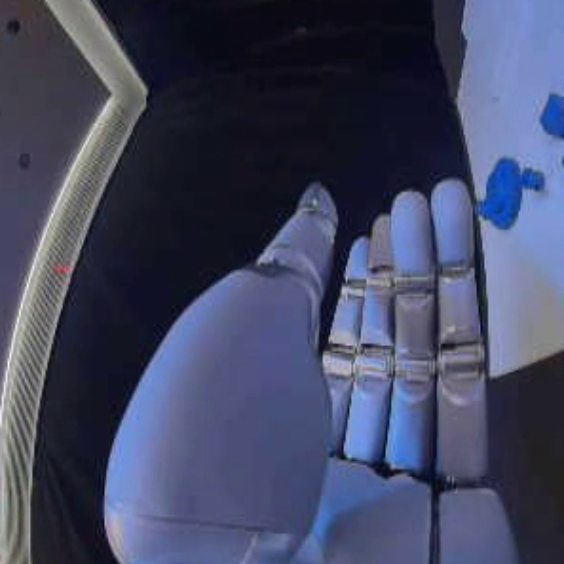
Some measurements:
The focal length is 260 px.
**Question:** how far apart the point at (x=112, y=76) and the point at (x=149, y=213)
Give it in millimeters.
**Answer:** Approx. 983mm

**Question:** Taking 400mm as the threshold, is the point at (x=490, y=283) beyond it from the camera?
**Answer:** Nope

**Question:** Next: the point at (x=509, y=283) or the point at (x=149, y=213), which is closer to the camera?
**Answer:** The point at (x=509, y=283)

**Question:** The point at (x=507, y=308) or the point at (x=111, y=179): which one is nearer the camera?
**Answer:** The point at (x=507, y=308)

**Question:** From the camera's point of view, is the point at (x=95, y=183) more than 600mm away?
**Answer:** Yep

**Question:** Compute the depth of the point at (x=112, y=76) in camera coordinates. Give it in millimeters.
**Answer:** Approx. 1262mm

